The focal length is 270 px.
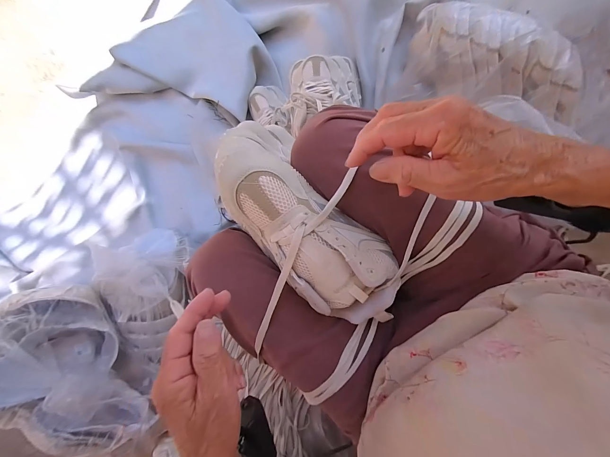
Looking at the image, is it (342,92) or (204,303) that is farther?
(342,92)

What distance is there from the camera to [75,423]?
1.734ft

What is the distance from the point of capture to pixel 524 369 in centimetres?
21.1

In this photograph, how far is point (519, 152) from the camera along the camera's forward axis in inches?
6.54

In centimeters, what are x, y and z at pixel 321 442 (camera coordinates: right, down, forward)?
(3.6, 46.5, 57.7)

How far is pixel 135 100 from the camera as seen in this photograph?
76.1 centimetres

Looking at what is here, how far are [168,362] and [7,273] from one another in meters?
1.086

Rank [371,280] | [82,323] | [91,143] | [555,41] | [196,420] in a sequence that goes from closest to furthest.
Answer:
[196,420], [371,280], [555,41], [82,323], [91,143]

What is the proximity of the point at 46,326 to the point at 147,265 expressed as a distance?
0.737 ft

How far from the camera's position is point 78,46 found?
826 mm

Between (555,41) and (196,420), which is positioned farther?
(555,41)

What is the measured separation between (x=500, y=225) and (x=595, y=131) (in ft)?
1.416

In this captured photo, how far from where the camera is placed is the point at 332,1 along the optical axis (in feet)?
2.233

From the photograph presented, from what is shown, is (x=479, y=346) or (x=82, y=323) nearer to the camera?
(x=479, y=346)

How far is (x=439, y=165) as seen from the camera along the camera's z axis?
0.604 feet

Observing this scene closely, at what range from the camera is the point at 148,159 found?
778 millimetres

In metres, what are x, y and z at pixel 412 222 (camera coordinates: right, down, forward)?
(0.111, -0.006, 0.275)

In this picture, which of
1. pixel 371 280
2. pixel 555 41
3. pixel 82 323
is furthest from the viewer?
pixel 82 323

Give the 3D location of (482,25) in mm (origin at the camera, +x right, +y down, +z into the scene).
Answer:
(344, -393, 514)

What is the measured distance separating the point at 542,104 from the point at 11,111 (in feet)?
5.228

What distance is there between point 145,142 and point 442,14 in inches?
31.34

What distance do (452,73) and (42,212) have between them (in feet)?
4.074

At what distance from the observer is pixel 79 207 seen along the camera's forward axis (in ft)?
2.804
